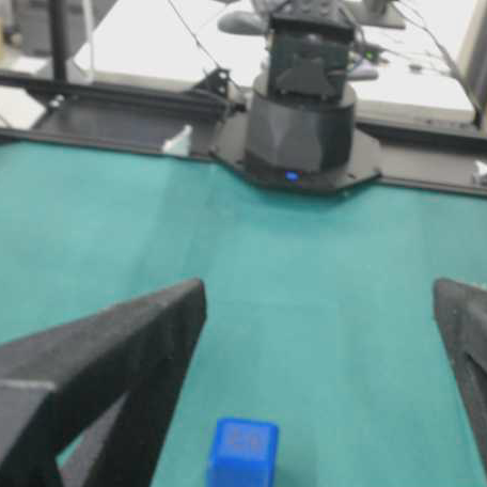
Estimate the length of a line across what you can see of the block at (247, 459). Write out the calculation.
Actual size ≈ 3.8 cm
Edges: (210, 456), (274, 462)
Size in pixels = √((274 − 210)² + (462 − 456)²) = 64 px
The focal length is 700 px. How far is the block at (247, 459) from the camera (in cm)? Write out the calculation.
Distance from the camera = focal length × actual size ÷ size in pixels = 700 × 3.8 ÷ 64 = 41.6 cm
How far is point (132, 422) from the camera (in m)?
0.13
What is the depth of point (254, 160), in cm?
74.1
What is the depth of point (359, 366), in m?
0.54
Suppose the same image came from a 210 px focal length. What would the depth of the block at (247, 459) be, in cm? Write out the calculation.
Distance from the camera = focal length × actual size ÷ size in pixels = 210 × 3.8 ÷ 64 = 12.5 cm
